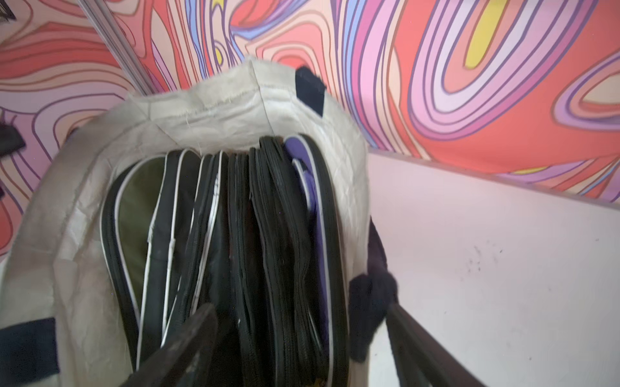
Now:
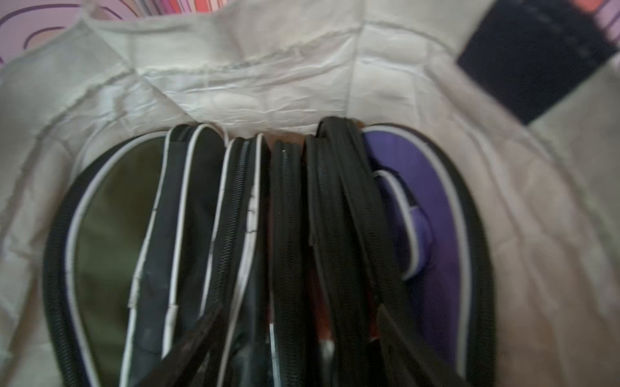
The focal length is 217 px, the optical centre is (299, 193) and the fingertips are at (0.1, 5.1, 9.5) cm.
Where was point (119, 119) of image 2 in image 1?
[138, 147]
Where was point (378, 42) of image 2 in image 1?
[269, 93]
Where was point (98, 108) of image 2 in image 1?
[128, 140]
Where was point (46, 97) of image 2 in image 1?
[103, 134]
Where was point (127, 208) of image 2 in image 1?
[144, 191]
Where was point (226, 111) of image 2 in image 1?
[200, 138]
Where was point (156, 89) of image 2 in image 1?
[160, 128]
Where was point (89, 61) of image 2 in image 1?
[128, 115]
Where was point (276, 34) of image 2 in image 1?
[218, 94]
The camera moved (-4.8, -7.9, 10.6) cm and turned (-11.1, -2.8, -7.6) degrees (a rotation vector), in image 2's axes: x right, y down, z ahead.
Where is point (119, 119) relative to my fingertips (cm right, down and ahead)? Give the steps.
Match in image 1: (138, 147)
Lens distortion: small
With the camera's turn undone = (138, 147) rotated by (11.1, 2.8, 7.6) degrees = (154, 82)
Parallax in y = 82 − 119 = -37 px
Pixels from centre = 82 − 193 = -111 px
Depth = (focal length × move down − pixels from centre × move ahead) ÷ parallax = (217 × (-7.9) − (-111) × 10.6) ÷ (-37) = (-1714.3 − (-1176.6)) ÷ (-37) = -537.7 ÷ (-37) = 14.5 cm
Right of the camera ≈ -12.0 cm
Down from the camera ≈ -4.7 cm
Offset = (right, down, depth) − fingertips = (-12.0, -4.7, 14.5) − (0.1, 5.1, 9.5) = (-12.1, -9.8, 5.0) cm
Would closing now pinch that exact spot? no
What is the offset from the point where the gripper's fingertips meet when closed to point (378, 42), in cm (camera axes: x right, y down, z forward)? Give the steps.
Match in image 1: (269, 93)
Lens distortion: small
With the camera's turn undone = (269, 93) rotated by (11.1, 2.8, 7.6) degrees = (295, 34)
Parallax in x = 295 − 378 = -83 px
Pixels from centre = 295 − 299 = -4 px
Depth = (focal length × move right − pixels from centre × move ahead) ÷ parallax = (217 × (-4.8) − (-4) × 10.6) ÷ (-83) = (-1041.6 − (-42.4)) ÷ (-83) = -999.2 ÷ (-83) = 12.0 cm
Right of the camera ≈ 4.4 cm
Down from the camera ≈ -7.8 cm
Offset = (right, down, depth) − fingertips = (4.4, -7.8, 12.0) − (0.1, 5.1, 9.5) = (4.3, -12.9, 2.5) cm
Would closing now pinch that exact spot? no
